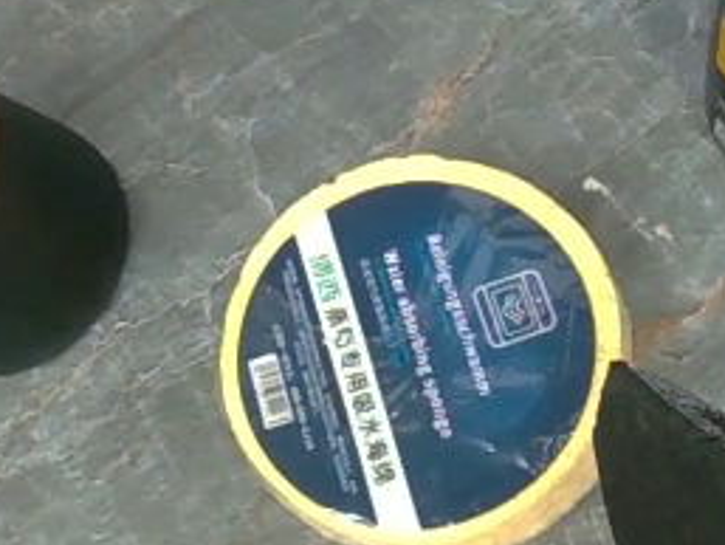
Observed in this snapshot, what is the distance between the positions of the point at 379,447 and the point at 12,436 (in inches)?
5.37

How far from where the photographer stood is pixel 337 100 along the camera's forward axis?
39.7cm

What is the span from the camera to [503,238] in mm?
326

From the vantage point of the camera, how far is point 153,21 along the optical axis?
0.43m

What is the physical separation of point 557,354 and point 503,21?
0.13 metres

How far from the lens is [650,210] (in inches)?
14.17

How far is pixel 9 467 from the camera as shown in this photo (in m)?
0.38

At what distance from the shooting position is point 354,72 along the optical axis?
399 mm

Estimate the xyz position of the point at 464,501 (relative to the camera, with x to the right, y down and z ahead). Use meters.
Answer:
(0.024, 0.056, 0.305)

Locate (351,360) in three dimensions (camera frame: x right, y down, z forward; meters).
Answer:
(-0.004, 0.023, 0.324)

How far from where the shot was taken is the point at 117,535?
0.36m

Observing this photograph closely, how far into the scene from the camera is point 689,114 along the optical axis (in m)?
0.37

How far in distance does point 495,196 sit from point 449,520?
8.7 cm

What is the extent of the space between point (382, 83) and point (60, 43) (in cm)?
12.3

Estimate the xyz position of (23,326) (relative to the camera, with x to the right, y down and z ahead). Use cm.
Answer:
(-10.5, 1.7, 37.1)

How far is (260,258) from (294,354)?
31 mm

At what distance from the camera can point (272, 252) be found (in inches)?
13.34

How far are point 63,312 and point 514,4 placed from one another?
174 mm
